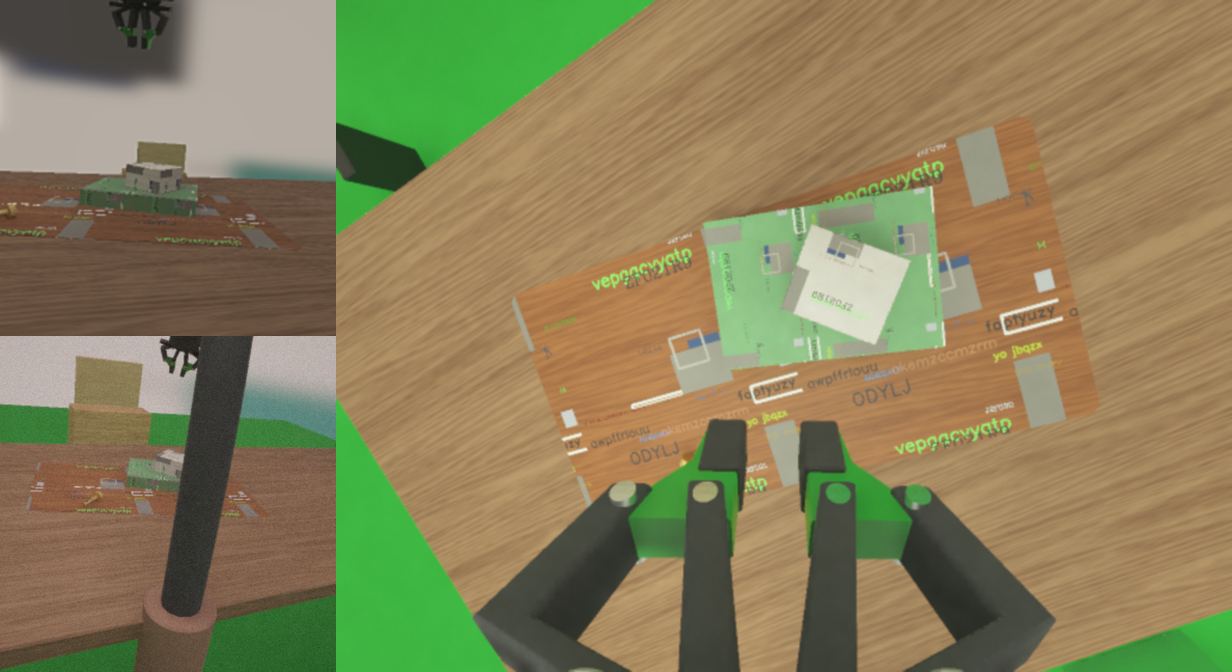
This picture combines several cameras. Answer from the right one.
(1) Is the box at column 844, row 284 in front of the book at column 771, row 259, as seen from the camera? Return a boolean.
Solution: True
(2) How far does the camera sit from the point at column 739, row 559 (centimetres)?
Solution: Somewhere near 37.0 cm.
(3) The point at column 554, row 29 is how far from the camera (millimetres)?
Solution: Roughly 1133 mm from the viewpoint.
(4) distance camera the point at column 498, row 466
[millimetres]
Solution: 388 mm, roughly.
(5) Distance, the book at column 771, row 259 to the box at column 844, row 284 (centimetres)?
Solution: About 7.3 cm apart.
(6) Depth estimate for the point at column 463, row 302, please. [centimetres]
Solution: Estimated at 36.9 cm.
